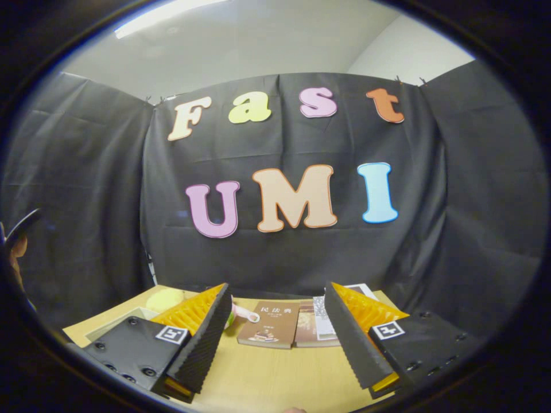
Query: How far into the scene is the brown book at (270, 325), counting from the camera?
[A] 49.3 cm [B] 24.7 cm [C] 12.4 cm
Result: A
